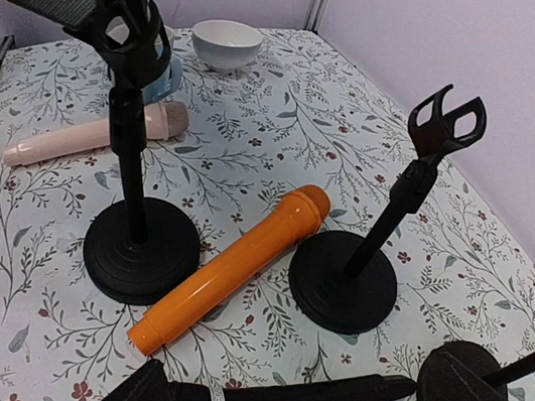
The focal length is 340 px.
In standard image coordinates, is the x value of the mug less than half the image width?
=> yes
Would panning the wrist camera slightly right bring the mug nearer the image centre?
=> no
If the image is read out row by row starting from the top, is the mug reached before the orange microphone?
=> yes
